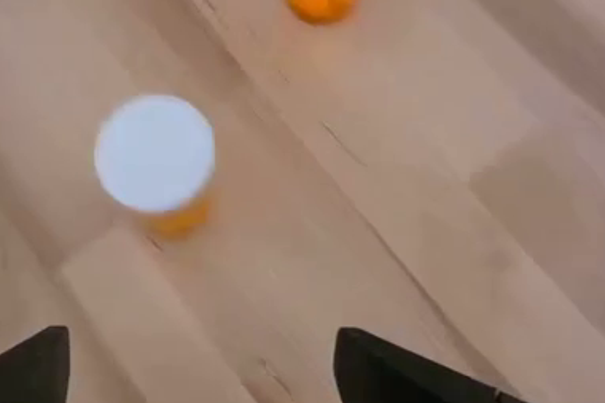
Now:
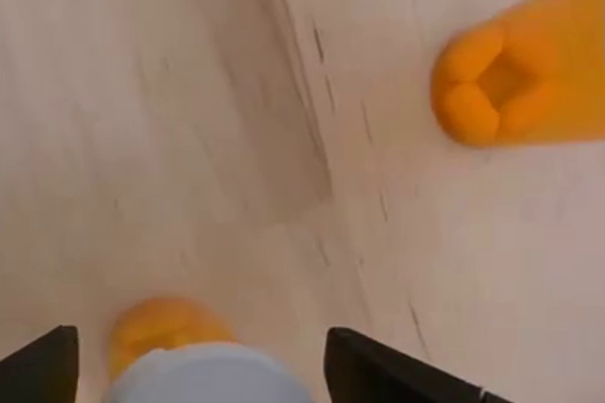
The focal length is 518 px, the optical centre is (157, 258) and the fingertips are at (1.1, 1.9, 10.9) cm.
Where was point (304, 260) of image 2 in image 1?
[244, 119]
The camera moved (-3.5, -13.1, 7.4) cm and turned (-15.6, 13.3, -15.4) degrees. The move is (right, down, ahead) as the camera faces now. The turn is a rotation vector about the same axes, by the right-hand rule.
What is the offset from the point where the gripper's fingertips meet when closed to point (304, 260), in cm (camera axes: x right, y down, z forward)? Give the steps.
Match in image 1: (244, 119)
Lens distortion: small
Corrected for the turn = (244, 119) rotated by (15.6, -13.3, 15.4) degrees = (184, -27)
Shift in y = -27 - 260 = -287 px
Pixels from centre = -27 - 258 = -285 px
Depth = (focal length * move down - pixels from centre * move ahead) / shift = (518 * (-13.1) - (-285) * 7.4) / (-287) = (-6785.8 - (-2109)) / (-287) = -4676.8 / (-287) = 16.3 cm
Right of the camera = (x - centre x) * depth / focal length = (304 - 157) * 16.3 / 518 = 4.6 cm
Down from the camera = (y - centre y) * depth / focal length = (260 - 258) * 16.3 / 518 = 0.1 cm
Offset = (right, down, depth) - fingertips = (4.6, 0.1, 16.3) - (1.1, 1.9, 10.9) = (3.5, -1.8, 5.4) cm
Between the fingers? no
